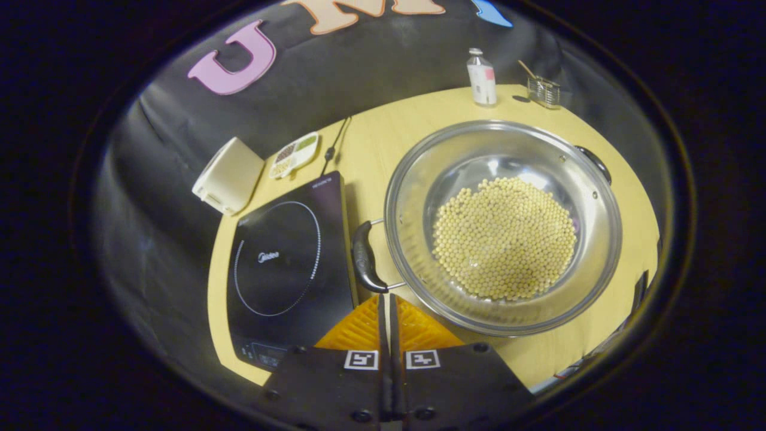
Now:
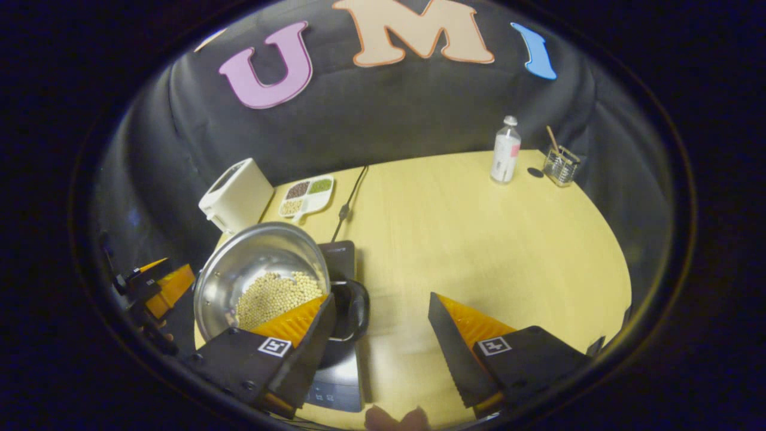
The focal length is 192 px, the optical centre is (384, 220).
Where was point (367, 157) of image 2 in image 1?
[347, 109]
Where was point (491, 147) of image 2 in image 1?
[467, 79]
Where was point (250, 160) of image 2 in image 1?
[234, 139]
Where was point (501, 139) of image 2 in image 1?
[473, 67]
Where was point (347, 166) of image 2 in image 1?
[329, 121]
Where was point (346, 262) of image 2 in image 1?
[333, 190]
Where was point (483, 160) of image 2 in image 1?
[465, 92]
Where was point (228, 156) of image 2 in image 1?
[214, 144]
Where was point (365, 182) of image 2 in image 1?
[349, 129]
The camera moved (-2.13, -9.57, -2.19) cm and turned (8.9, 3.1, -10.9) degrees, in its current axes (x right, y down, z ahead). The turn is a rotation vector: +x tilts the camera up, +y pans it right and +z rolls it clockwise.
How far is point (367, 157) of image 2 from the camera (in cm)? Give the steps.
Match in image 1: (347, 109)
Lens distortion: too large to triangulate
Estimated depth: about 54.8 cm
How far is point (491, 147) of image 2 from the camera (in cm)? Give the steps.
Match in image 1: (467, 79)
Lens distortion: too large to triangulate
Estimated depth: about 52.5 cm
